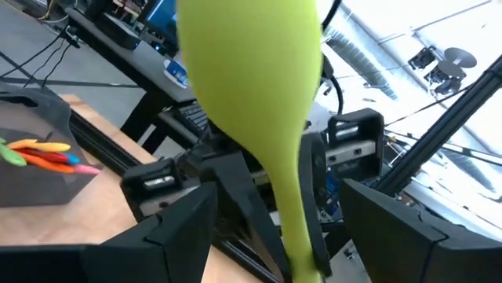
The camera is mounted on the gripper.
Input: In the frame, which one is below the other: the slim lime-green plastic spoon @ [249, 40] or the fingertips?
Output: The fingertips.
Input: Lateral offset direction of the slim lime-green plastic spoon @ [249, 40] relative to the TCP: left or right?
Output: Left.
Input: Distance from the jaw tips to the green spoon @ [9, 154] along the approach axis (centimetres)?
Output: 17.7 cm.
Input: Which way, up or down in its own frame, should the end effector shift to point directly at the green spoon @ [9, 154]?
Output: Down.
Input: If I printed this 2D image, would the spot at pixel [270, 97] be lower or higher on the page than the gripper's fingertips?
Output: Higher.
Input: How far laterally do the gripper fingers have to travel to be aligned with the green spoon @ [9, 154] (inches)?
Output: 11.7 in to the left.
